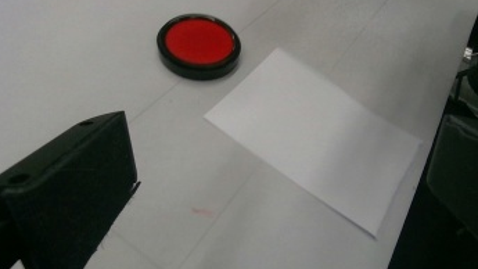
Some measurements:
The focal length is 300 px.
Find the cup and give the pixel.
No cup in this image

